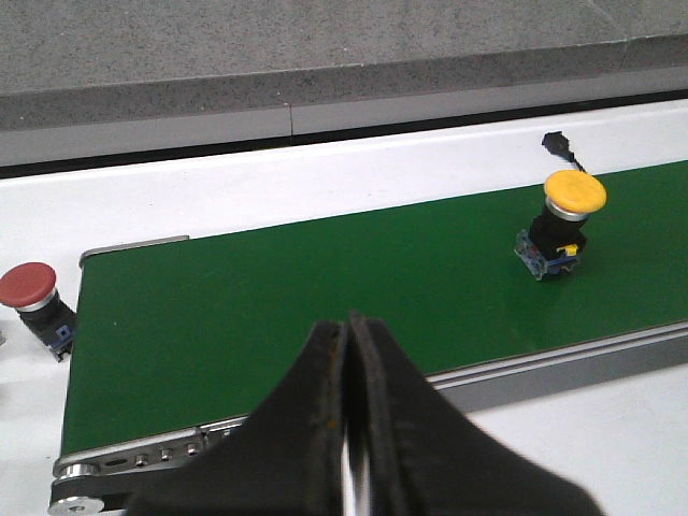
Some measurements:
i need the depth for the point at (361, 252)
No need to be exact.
Roughly 40 centimetres.
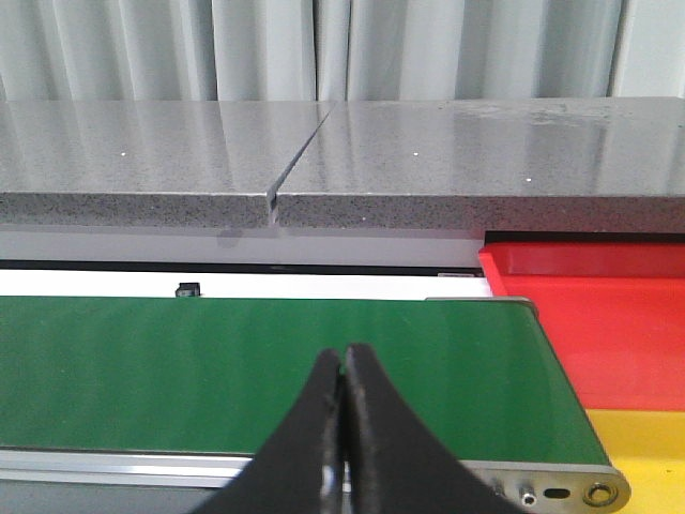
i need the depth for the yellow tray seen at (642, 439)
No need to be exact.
Roughly 33 centimetres.
